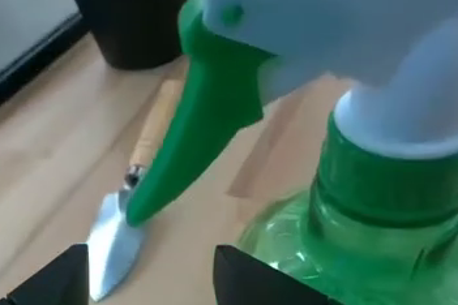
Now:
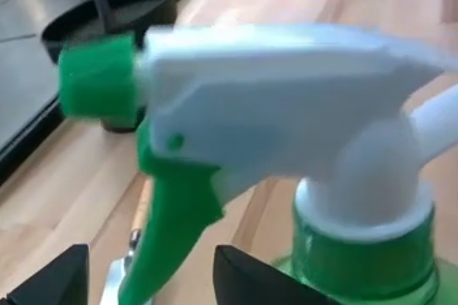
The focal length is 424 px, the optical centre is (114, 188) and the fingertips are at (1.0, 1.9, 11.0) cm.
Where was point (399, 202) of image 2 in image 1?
[454, 121]
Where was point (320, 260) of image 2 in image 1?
[351, 179]
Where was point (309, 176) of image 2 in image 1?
[363, 81]
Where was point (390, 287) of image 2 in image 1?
[418, 216]
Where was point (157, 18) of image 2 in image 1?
out of view
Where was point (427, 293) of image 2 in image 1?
[449, 232]
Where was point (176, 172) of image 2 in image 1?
[225, 56]
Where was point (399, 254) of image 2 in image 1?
[437, 180]
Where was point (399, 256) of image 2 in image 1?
[437, 181]
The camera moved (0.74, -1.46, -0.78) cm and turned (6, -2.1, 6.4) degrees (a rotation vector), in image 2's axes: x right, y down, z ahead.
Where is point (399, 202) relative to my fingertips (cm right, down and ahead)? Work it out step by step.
Same point in image 1: (454, 121)
Lens distortion: small
With the camera's turn undone = (454, 121) rotated by (-6, 2.1, -6.4) degrees = (467, 126)
Disparity in y = 126 - 202 = -76 px
Pixels from centre = 126 - 188 = -62 px
Depth = (focal length * move down - pixels from centre * move ahead) / disparity = (424 * (-1.46) - (-62) * (-0.78)) / (-76) = (-619.04 - 48.36) / (-76) = -667.4 / (-76) = 8.8 cm
Right of the camera = (x - centre x) * depth / focal length = (399 - 114) * 8.8 / 424 = 5.9 cm
Down from the camera = (y - centre y) * depth / focal length = (202 - 188) * 8.8 / 424 = 0.3 cm
Offset = (right, down, depth) - fingertips = (5.9, 0.3, 8.8) - (1.0, 1.9, 11.0) = (4.9, -1.6, -2.2) cm
Is that point where the fingertips would close? no
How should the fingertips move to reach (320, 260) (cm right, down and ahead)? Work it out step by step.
Same point in image 1: (351, 179)
Lens distortion: small
With the camera's turn undone = (351, 179) rotated by (-6, 2.1, -6.4) degrees = (372, 196)
Disparity in y = 196 - 260 = -64 px
Pixels from centre = 196 - 188 = 8 px
Depth = (focal length * move down - pixels from centre * move ahead) / disparity = (424 * (-1.46) - 8 * (-0.78)) / (-64) = (-619.04 - (-6.24)) / (-64) = -612.8 / (-64) = 9.6 cm
Right of the camera = (x - centre x) * depth / focal length = (320 - 114) * 9.6 / 424 = 4.7 cm
Down from the camera = (y - centre y) * depth / focal length = (260 - 188) * 9.6 / 424 = 1.6 cm
Offset = (right, down, depth) - fingertips = (4.7, 1.6, 9.6) - (1.0, 1.9, 11.0) = (3.7, -0.3, -1.4) cm
Is that point where the fingertips would close? maybe
